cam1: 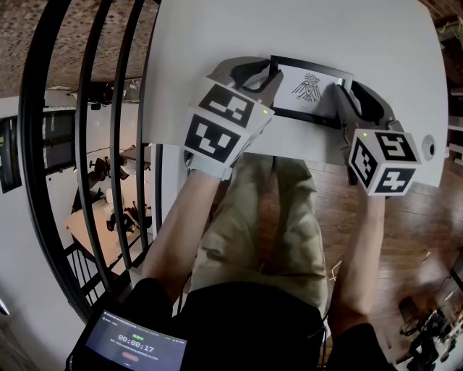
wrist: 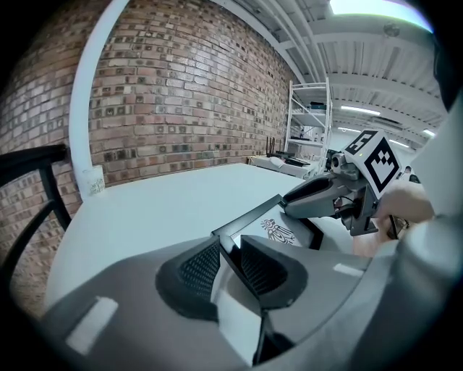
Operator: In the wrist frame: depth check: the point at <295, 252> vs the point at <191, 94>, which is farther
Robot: point at <191, 94>
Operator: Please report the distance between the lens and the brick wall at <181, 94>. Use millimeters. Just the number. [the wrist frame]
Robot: 533
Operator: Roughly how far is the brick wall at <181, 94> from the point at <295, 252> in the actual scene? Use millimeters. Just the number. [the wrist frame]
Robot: 857
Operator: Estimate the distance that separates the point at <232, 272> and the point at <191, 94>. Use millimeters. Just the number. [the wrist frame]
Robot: 879
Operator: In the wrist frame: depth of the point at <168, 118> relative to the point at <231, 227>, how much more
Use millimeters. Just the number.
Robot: 415
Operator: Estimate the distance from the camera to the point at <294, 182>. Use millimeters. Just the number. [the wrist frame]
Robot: 436
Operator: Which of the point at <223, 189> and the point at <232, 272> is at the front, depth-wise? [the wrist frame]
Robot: point at <232, 272>
